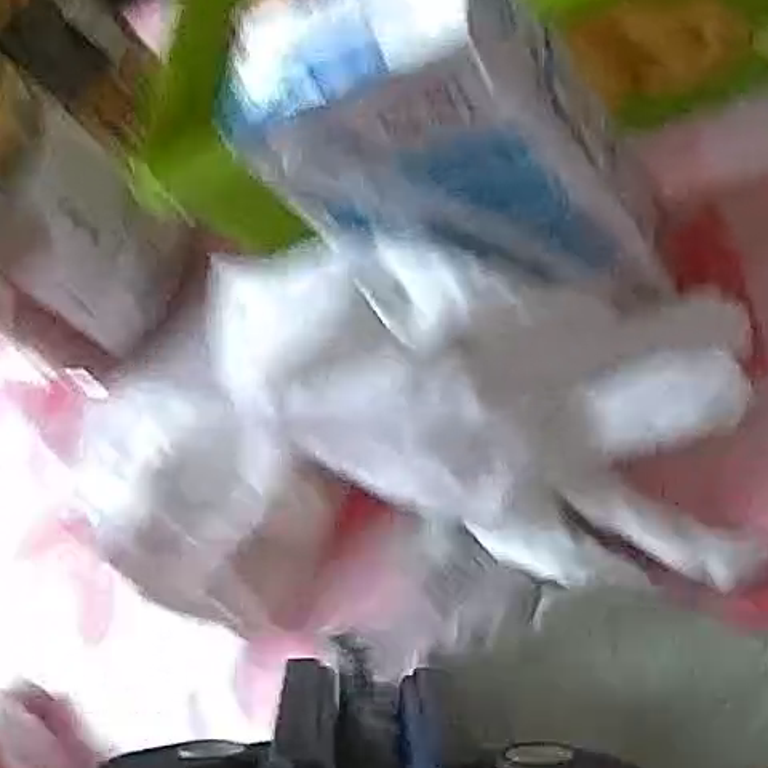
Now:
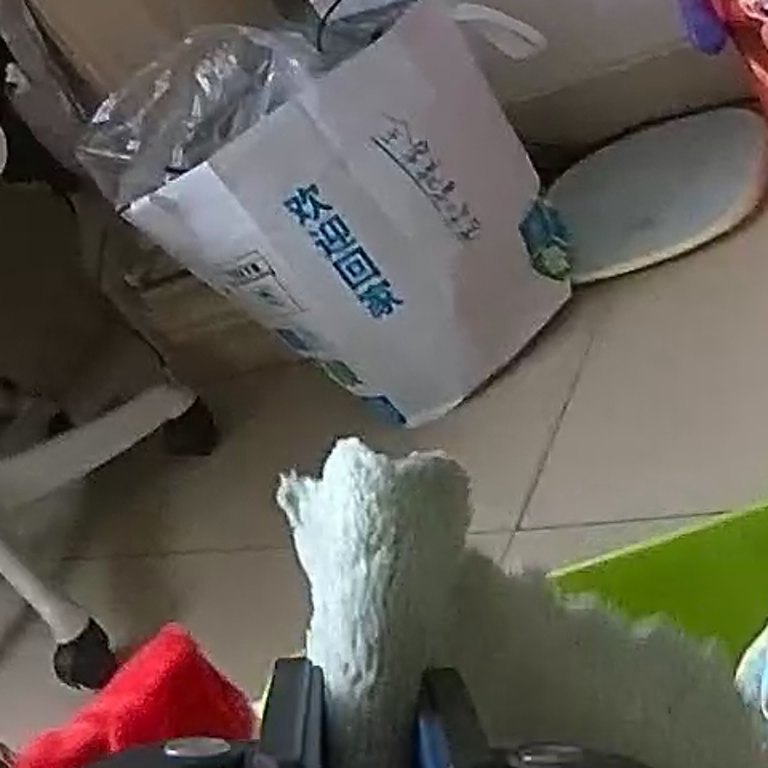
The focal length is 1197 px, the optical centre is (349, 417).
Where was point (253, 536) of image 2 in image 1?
hidden
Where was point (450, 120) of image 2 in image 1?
out of view
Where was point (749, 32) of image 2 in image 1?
out of view
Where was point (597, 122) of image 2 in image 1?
out of view
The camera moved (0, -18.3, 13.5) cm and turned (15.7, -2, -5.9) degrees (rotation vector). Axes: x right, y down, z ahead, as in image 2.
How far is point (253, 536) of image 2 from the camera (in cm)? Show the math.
Same point in image 1: hidden, so can't triangulate
Estimated depth ≈ 119.3 cm
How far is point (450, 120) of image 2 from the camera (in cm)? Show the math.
Same point in image 1: out of view, so can't triangulate
Estimated depth ≈ 106.7 cm
